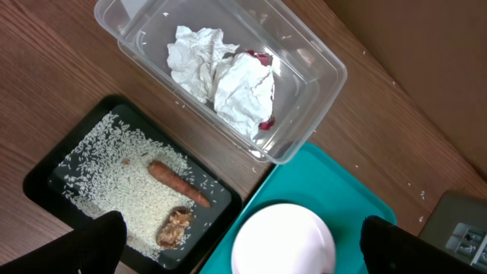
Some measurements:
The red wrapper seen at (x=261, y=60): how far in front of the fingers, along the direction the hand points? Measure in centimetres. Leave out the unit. 34.4
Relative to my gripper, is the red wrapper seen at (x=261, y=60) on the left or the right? right
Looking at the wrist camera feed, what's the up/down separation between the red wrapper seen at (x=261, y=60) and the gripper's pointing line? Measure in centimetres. up 0.9
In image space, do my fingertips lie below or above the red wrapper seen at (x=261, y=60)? below
